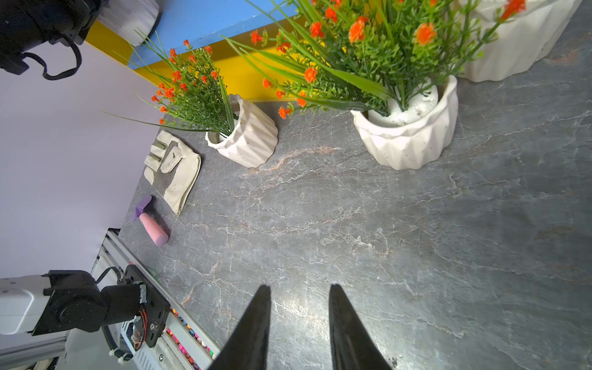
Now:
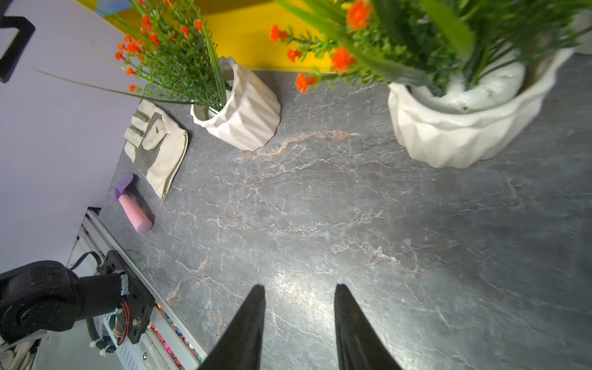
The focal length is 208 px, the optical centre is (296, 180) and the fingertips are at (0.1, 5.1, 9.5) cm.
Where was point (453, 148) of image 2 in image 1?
[398, 152]
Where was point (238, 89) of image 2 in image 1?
[243, 118]
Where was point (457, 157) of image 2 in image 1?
[405, 159]
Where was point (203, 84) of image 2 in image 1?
[216, 115]
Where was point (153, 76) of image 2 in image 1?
[179, 112]
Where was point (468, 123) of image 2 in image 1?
[400, 133]
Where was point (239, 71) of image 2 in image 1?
[243, 104]
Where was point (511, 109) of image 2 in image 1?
[424, 122]
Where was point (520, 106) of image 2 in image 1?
[429, 119]
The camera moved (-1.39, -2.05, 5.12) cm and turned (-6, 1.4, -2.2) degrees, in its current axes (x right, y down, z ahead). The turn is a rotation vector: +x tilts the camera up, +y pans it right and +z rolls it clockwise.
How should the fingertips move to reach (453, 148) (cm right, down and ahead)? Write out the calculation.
Same point in image 1: (398, 152)
Lens distortion: small
With the camera's turn undone = (398, 152) rotated by (6, -1.4, 2.2) degrees = (395, 134)
Disparity in x = 395 − 453 = -58 px
Pixels from centre = 395 − 296 = 99 px
Depth = (focal length × move right − pixels from centre × move ahead) / disparity = (208 × (-1.39) − 99 × 5.12) / (-58) = (-289.12 − 506.88) / (-58) = -796 / (-58) = 13.7 cm
Right of the camera ≈ 10.3 cm
Down from the camera ≈ -1.9 cm
Offset = (right, down, depth) − fingertips = (10.3, -1.9, 13.7) − (0.1, 5.1, 9.5) = (10.2, -7.0, 4.2) cm
Is that point where the fingertips would close? no
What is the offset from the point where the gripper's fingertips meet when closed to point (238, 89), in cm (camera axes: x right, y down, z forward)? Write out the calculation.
Same point in image 1: (243, 118)
Lens distortion: small
With the camera's turn undone = (243, 118) rotated by (6, -1.4, 2.2) degrees = (238, 91)
Disparity in y = 91 − 89 = 2 px, too small to triangulate
Depth ≈ 22.8 cm
Right of the camera ≈ -6.4 cm
Down from the camera ≈ -9.3 cm
Offset = (right, down, depth) − fingertips = (-6.4, -9.3, 22.8) − (0.1, 5.1, 9.5) = (-6.5, -14.4, 13.3) cm
Is that point where the fingertips would close? no
